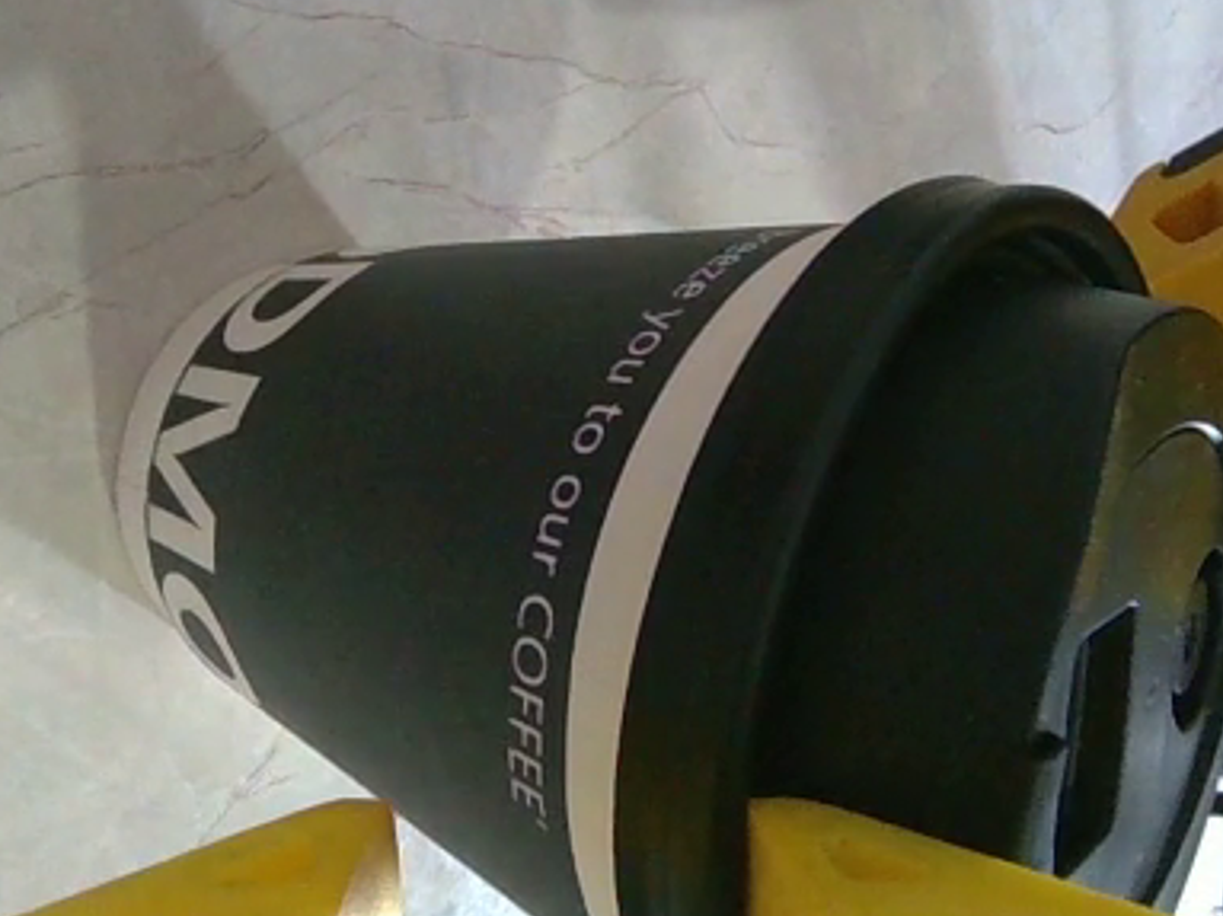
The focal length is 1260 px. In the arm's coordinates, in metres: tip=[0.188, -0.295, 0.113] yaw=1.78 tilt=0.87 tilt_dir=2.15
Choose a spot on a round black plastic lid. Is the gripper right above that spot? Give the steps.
Round black plastic lid: pixel (1052, 585)
Spot straight below the gripper: (564, 867)
Gap right in the image ≈ 0.021 m
Gap up in the image ≈ 0.022 m
Image right, in the arm's axes = (cos(yaw), sin(yaw)) = (cos(1.78), sin(1.78)) = (-0.208, 0.978)
Image up, in the arm's axes = (-sin(yaw), cos(yaw)) = (-0.978, -0.208)
Move = gap right · image right + gap up · image up = 0.021 · (-0.208, 0.978) + 0.022 · (-0.978, -0.208) = (-0.026, 0.016) m
New position = tip + move = (0.188, -0.295) + (-0.026, 0.016) = (0.162, -0.279) m
Distance to move = √((-0.026)² + 0.016²) = 0.031 m
Lined up (within 0.02 m)? 0.031 ≥ 0.02, so no
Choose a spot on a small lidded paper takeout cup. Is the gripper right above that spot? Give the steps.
Small lidded paper takeout cup: pixel (442, 547)
Spot straight below the gripper: (564, 867)
Gap right in the image ≈ 0.009 m, ignoring height (the point only appears left of the landing spot because of the viewpoint)
Gap up in the image ≈ 0.018 m
Image right, in the arm's axes = (cos(yaw), sin(yaw)) = (cos(1.78), sin(1.78)) = (-0.208, 0.978)
Image up, in the arm's axes = (-sin(yaw), cos(yaw)) = (-0.978, -0.208)
Move = gap right · image right + gap up · image up = 0.009 · (-0.208, 0.978) + 0.018 · (-0.978, -0.208) = (-0.019, 0.005) m
New position = tip + move = (0.188, -0.295) + (-0.019, 0.005) = (0.169, -0.290) m
Distance to move = √((-0.019)² + 0.005²) = 0.01965 m
Lined up (within 0.02 m)? 0.01965 < 0.02, so yes
